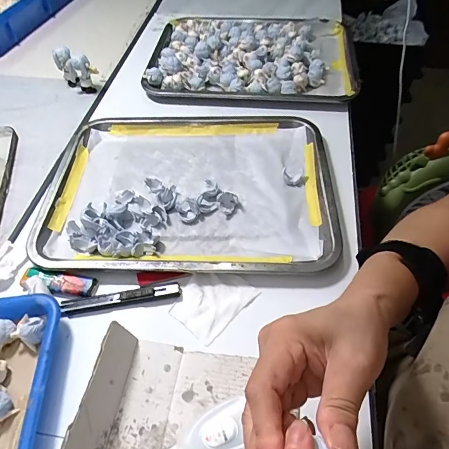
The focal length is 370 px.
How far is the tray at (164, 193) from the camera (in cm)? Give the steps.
Edge pixels: (27, 237), (341, 237)
Physical span ≈ 39.5 cm
Span in pixels = 341 - 27 = 314 px
Distance from the camera = focal length · physical span / span in pixels = 370 · 39.5 / 314 = 46.5 cm
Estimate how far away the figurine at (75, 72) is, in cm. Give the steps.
Edge pixels: (59, 47), (95, 92)
Physical span ≈ 9.5 cm
Span in pixels = √((95 - 59)² + (92 - 47)²) = 58 px
Distance from the camera = focal length · physical span / span in pixels = 370 · 9.5 / 58 = 60.6 cm
